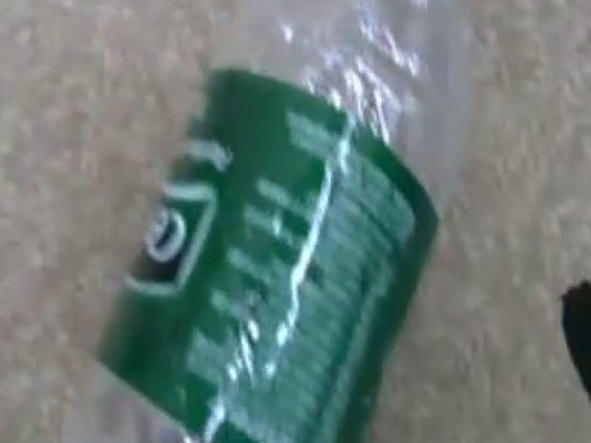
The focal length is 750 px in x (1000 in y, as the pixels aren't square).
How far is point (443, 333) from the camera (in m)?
0.194
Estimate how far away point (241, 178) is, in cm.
14.4
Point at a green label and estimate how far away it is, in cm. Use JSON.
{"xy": [274, 273], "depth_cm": 13.9}
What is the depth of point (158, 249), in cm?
15.3
